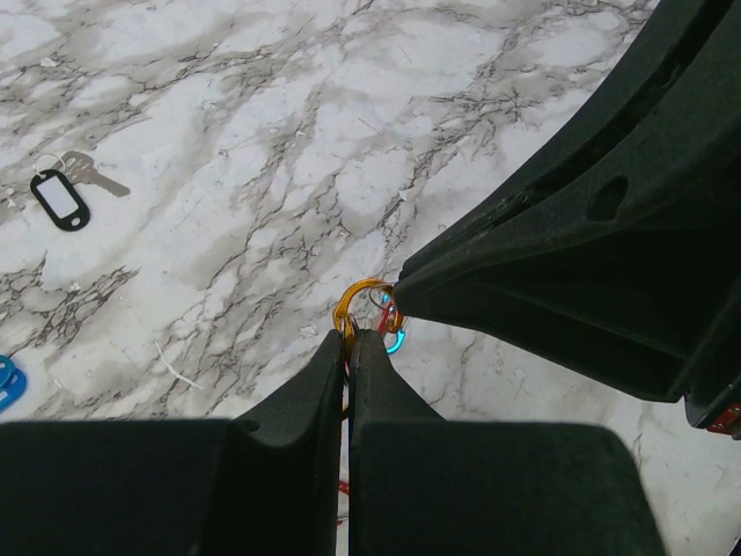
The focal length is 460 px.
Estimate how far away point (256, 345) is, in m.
0.283
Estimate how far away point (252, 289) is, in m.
0.295
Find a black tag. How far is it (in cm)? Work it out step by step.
Location: (63, 203)
Edges: (45, 211), (74, 190)
Apparent size = √((74 - 45)² + (211 - 190)²) = 36 px
Actual size ≈ 2.2 cm
Distance from the camera = focal length · actual size / apparent size = 460 · 2.2 / 36 = 28.1 cm
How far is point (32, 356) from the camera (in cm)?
26.4
